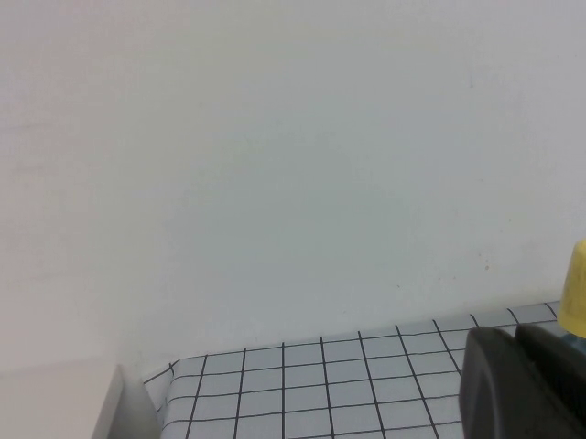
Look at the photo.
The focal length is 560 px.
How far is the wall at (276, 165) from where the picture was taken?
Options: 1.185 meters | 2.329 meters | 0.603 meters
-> 0.603 meters
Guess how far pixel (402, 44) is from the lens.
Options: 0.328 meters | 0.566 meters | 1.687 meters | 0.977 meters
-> 0.566 meters
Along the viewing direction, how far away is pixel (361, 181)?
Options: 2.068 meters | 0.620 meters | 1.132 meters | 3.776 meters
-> 0.620 meters
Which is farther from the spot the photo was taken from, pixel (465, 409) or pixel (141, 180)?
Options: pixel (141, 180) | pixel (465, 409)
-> pixel (141, 180)
